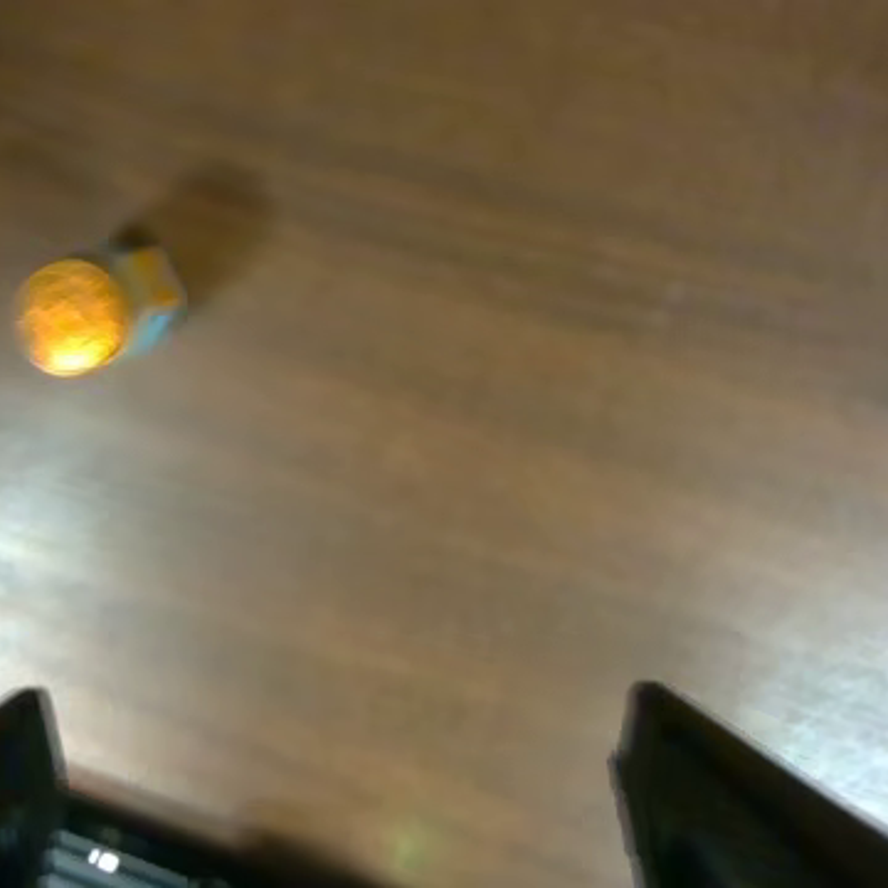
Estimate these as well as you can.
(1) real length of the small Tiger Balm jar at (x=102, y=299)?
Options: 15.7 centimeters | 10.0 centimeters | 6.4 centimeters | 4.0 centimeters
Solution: 6.4 centimeters
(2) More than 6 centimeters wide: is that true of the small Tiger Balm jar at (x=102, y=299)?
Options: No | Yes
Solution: No
